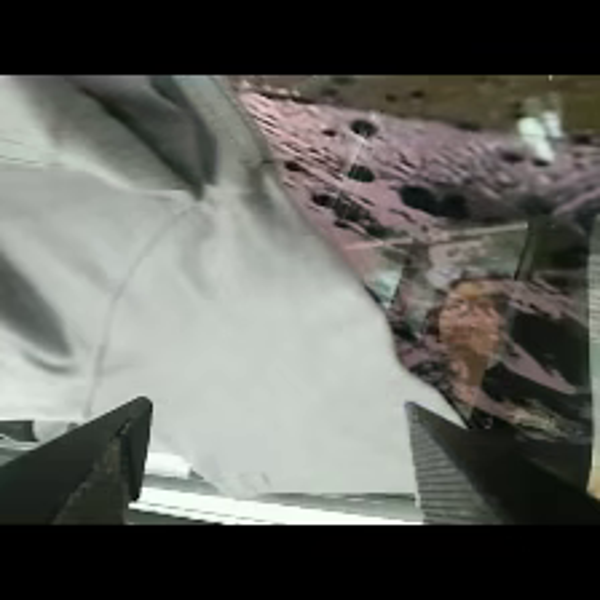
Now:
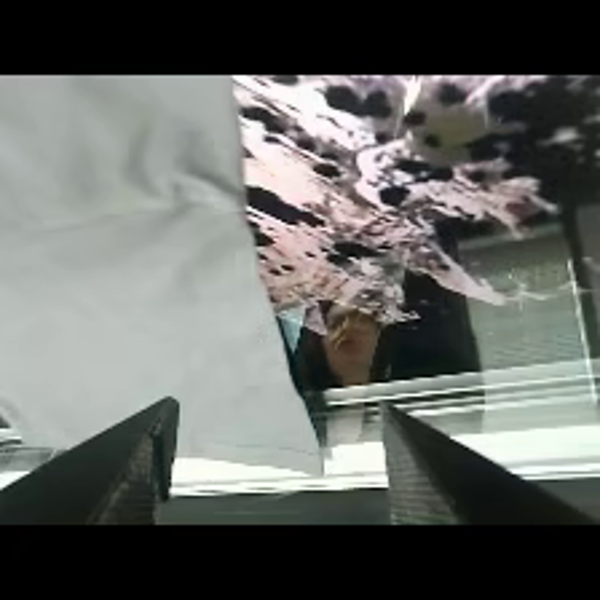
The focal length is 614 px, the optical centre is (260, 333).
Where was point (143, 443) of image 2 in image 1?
on the gripper
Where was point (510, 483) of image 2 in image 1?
on the gripper
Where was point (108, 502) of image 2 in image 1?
on the gripper
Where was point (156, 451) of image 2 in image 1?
on the gripper
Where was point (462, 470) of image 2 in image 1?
on the gripper
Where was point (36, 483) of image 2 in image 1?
on the gripper
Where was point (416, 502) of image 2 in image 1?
on the gripper
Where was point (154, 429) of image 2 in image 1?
on the gripper
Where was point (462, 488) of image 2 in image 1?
on the gripper
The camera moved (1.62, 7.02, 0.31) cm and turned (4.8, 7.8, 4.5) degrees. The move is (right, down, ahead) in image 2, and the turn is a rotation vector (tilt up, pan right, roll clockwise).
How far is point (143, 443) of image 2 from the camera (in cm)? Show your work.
In image 1: it moves with the camera, so can't triangulate
Depth ~ 13.7 cm
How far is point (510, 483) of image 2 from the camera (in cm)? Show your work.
In image 1: it moves with the camera, so can't triangulate
Depth ~ 11.2 cm
